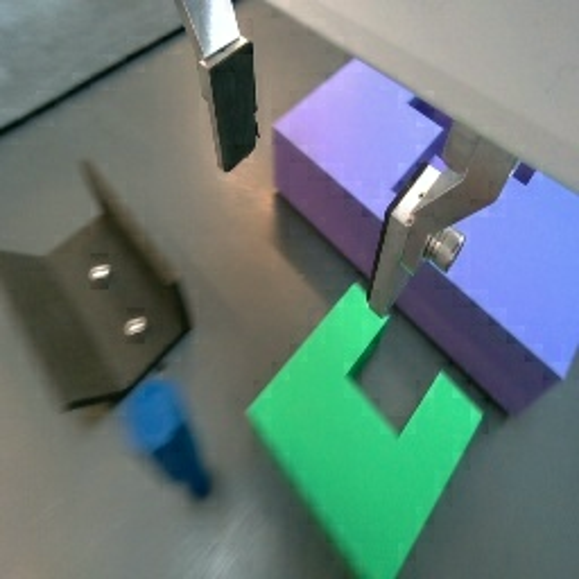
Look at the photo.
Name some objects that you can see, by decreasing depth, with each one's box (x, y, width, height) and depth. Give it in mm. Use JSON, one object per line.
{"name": "purple plastic block", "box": [409, 95, 127, 90], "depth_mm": 286}
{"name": "black metal bracket", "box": [0, 163, 192, 246], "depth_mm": 264}
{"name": "purple plastic block", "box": [274, 61, 305, 353], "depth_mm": 211}
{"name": "green plastic block", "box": [249, 285, 233, 294], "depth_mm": 191}

